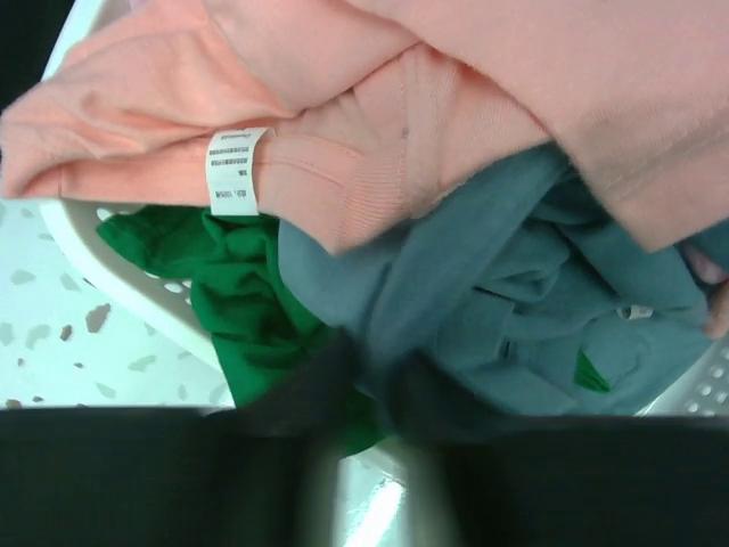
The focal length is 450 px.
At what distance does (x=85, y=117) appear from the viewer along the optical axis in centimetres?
14.5

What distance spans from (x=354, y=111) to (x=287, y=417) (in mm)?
84

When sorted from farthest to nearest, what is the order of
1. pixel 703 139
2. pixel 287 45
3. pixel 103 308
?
pixel 103 308, pixel 287 45, pixel 703 139

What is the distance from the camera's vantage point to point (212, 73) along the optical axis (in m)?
0.136

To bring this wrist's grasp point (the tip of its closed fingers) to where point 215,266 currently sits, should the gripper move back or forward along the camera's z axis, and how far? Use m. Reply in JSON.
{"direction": "forward", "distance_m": 0.024}

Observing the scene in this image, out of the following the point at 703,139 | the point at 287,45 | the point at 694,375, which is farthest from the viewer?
the point at 694,375

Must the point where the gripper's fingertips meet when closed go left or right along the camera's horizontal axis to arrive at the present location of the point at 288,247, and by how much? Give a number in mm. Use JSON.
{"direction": "left", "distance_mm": 24}

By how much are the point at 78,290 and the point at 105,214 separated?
0.340 feet

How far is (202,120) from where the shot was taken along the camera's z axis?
0.454 feet

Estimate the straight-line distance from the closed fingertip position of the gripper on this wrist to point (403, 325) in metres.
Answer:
0.038

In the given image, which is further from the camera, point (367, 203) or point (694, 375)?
point (694, 375)

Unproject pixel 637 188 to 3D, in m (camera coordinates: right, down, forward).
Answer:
(0.059, -0.021, 0.099)

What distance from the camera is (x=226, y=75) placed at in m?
0.135

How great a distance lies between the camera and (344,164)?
119mm

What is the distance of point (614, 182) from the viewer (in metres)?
0.100

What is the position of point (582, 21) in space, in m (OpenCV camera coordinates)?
(0.044, -0.054, 0.093)

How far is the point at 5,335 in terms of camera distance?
275 mm

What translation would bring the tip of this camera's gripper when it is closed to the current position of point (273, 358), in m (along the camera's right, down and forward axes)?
(-0.036, 0.011, 0.017)

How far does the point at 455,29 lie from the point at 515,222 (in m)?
0.048

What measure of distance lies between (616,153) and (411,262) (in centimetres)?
5.1

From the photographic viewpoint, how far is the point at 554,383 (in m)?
0.159

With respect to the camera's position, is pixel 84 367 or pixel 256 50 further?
pixel 84 367

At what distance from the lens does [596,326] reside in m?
0.180

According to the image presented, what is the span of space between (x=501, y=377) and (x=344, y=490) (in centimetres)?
15.7

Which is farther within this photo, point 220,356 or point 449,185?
point 220,356

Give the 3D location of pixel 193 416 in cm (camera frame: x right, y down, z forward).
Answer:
(-1.4, 1.0, 3.3)

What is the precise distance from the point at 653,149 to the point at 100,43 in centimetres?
17.2
